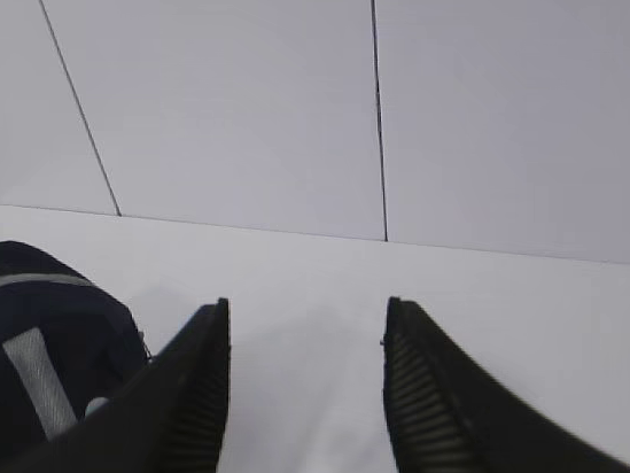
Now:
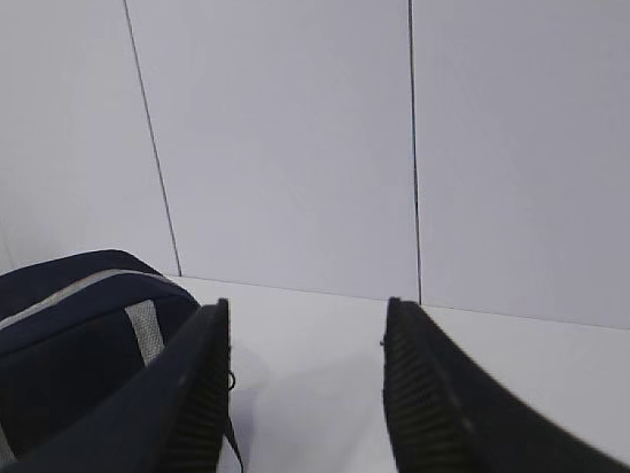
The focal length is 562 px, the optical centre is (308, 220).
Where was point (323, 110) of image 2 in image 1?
[261, 24]
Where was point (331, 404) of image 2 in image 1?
[290, 375]
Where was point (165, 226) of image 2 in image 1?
[95, 164]
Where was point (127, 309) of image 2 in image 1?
[6, 345]
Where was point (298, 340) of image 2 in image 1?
[253, 294]
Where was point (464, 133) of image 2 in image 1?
[432, 49]
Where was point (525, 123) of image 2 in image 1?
[505, 34]
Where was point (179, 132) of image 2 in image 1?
[92, 54]
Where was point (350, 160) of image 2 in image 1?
[299, 84]
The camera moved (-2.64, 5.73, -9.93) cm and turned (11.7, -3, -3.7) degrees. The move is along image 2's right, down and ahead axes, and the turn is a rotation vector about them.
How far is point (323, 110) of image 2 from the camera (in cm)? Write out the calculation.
In image 1: (261, 24)
Lens distortion: small
Without the rotation = (261, 24) rotated by (-11.7, 3, 3.7) degrees = (301, 144)
Parallax in y = 144 - 110 = 34 px
Pixels from centre = 144 - 220 = -76 px
Depth = (focal length * move down - pixels from centre * move ahead) / parallax = (562 * 5.73 - (-76) * (-9.93)) / 34 = (3220.26 - 754.68) / 34 = 2465.58 / 34 = 72.5 cm
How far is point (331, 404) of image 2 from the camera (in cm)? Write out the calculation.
In image 1: (290, 375)
Lens distortion: small
Without the rotation = (290, 375) rotated by (-11.7, 3, 3.7) degrees = (305, 507)
Parallax in y = 507 - 404 = 103 px
Pixels from centre = 507 - 220 = 287 px
Depth = (focal length * move down - pixels from centre * move ahead) / parallax = (562 * 5.73 - 287 * (-9.93)) / 103 = (3220.26 - (-2849.91)) / 103 = 6070.17 / 103 = 58.9 cm
